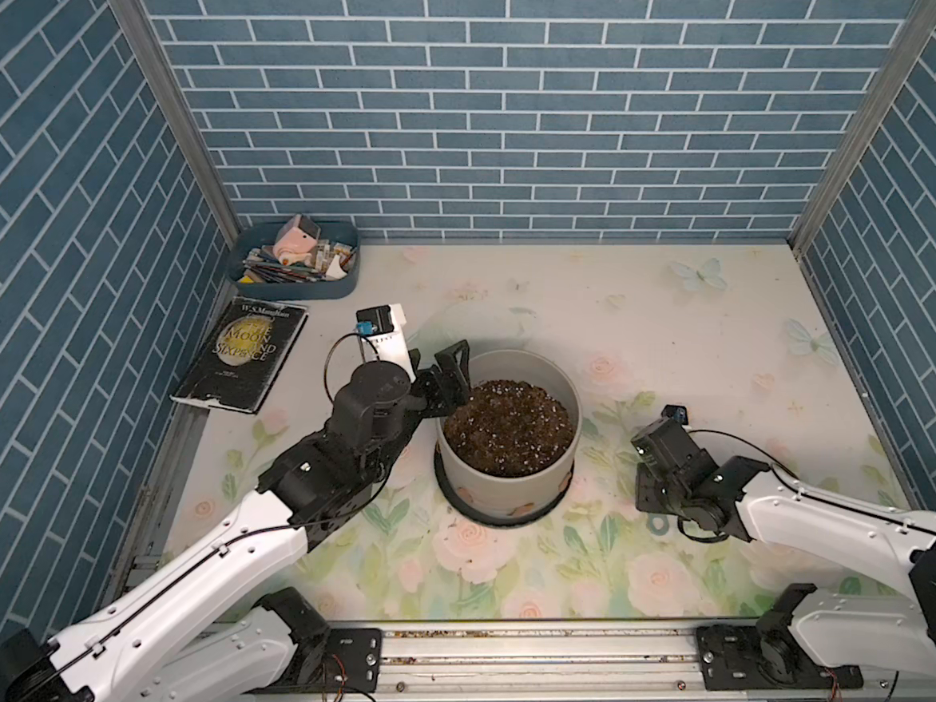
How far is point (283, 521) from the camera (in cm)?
50.4
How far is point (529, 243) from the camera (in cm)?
128.0
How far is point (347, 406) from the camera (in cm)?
52.8
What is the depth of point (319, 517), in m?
0.518
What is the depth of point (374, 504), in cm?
88.2
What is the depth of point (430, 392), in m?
0.661
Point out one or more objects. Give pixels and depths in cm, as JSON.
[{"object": "white ceramic pot with soil", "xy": [513, 451], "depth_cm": 82.7}, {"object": "teal tray with clutter", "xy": [297, 255], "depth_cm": 113.0}, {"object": "black book gold cover", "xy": [243, 353], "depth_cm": 103.5}]
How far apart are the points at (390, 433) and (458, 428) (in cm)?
30.0
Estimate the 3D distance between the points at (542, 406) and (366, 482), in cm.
37.6
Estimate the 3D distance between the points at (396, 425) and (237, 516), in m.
0.153
